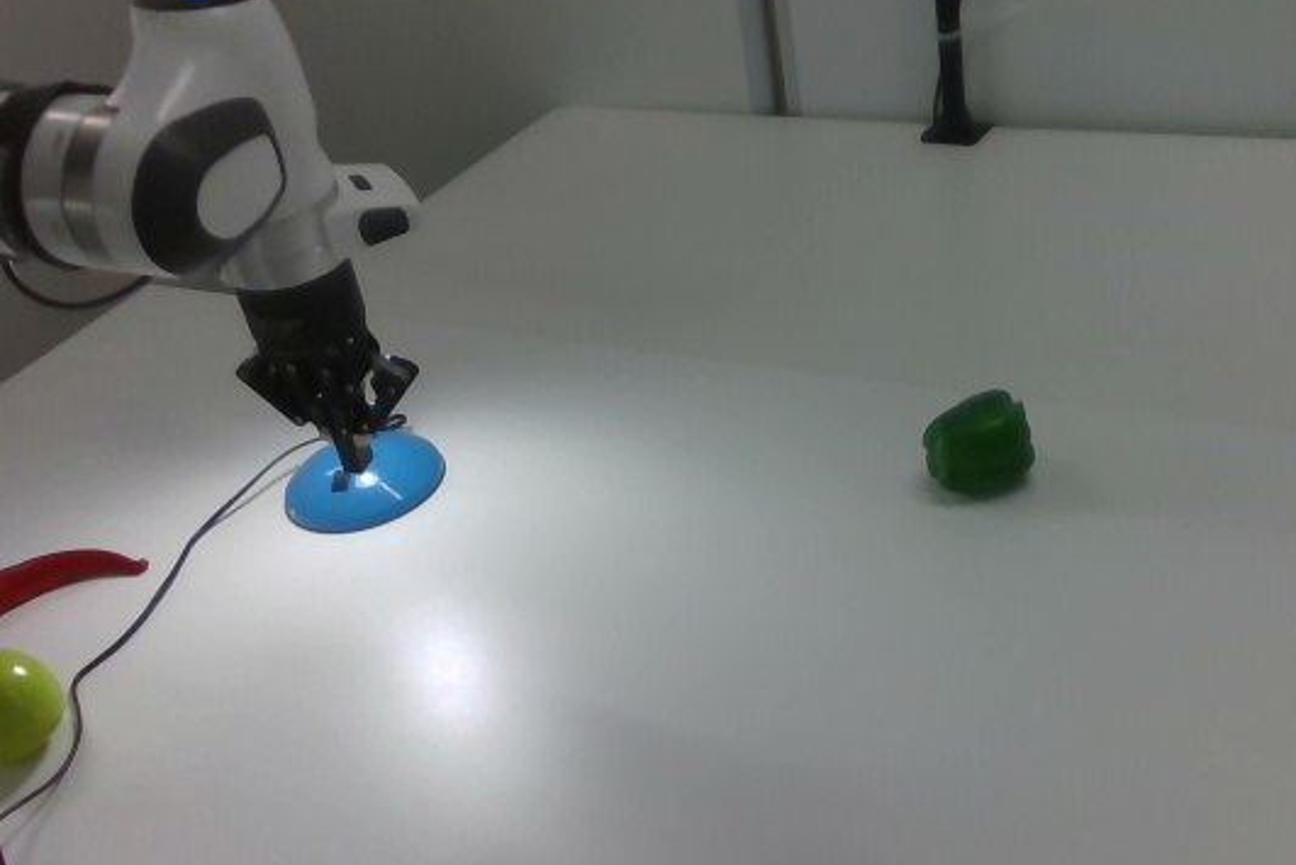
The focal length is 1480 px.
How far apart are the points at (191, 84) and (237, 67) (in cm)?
3.2
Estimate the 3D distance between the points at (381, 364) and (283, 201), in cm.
14.3
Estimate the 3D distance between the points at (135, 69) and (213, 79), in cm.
4.0
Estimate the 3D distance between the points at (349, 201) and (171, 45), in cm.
14.8
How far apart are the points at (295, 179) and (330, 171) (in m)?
0.034
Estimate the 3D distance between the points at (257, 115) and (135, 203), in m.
0.092
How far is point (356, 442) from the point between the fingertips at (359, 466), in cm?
3.2
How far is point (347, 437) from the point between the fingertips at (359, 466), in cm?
4.0
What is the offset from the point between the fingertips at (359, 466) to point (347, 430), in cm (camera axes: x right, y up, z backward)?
0.3, 2.6, 4.0
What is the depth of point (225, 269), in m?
0.922
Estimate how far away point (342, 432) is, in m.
1.034
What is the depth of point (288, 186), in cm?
89.0
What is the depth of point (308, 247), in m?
0.915
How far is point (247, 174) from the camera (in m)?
0.824
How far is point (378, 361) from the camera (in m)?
0.995
